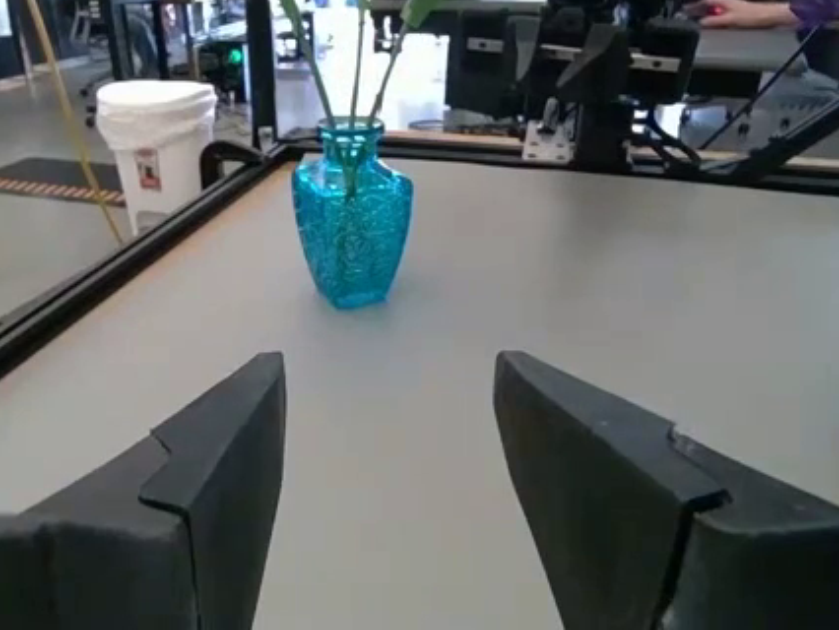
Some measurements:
**Question:** What's the fingertip-to-target distance if the target is the blue vase near [353, 213]?
(1) 32.4 cm
(2) 18.3 cm
**Answer:** (1) 32.4 cm

